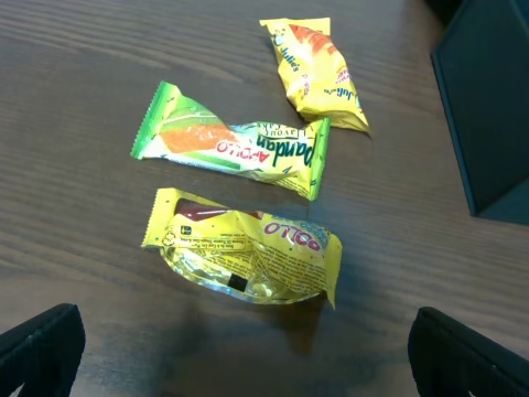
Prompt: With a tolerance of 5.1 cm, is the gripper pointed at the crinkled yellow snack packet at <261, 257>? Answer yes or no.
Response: yes

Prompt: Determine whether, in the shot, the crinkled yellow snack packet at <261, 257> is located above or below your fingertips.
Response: In the shot, the crinkled yellow snack packet at <261, 257> is above the fingertips.

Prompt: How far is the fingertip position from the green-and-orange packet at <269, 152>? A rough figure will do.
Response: The straight-line distance between the gripper tips and the green-and-orange packet at <269, 152> is 14 cm.

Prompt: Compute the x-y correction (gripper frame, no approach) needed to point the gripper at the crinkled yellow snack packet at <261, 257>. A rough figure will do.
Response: The sideways and vertical offset from the gripper's axis to the crinkled yellow snack packet at <261, 257> is 1 cm to the right and 4 cm down.

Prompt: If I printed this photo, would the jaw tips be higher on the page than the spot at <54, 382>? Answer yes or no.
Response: Yes.

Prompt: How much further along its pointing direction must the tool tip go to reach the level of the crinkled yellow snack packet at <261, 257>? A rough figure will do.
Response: For the fingertips to be even with the crinkled yellow snack packet at <261, 257>, the arm must advance 8 cm.

